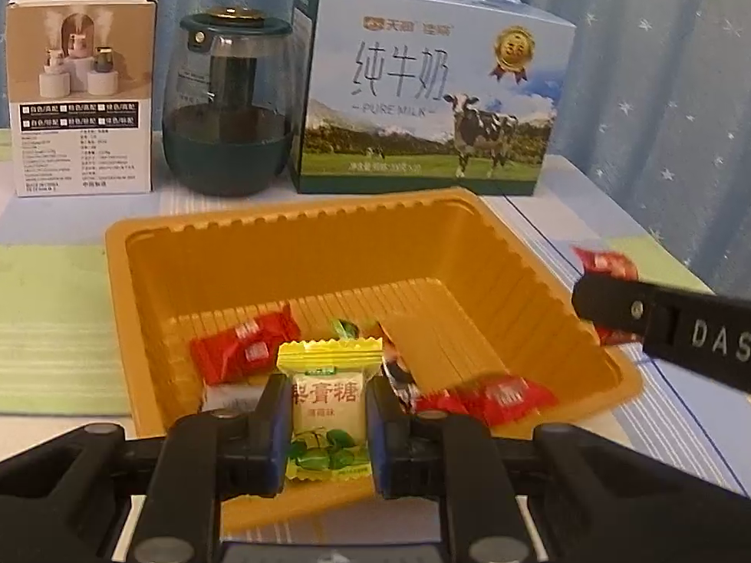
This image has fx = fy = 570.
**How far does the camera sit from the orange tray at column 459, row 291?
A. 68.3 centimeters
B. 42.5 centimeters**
B. 42.5 centimeters

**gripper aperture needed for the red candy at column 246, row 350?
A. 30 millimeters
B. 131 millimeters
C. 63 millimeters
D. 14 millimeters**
A. 30 millimeters

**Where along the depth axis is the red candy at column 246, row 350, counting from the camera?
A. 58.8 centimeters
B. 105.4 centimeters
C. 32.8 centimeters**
C. 32.8 centimeters

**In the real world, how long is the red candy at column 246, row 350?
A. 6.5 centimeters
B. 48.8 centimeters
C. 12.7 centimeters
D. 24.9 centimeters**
A. 6.5 centimeters

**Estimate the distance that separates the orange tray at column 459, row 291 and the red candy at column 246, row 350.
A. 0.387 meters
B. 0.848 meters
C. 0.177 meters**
C. 0.177 meters

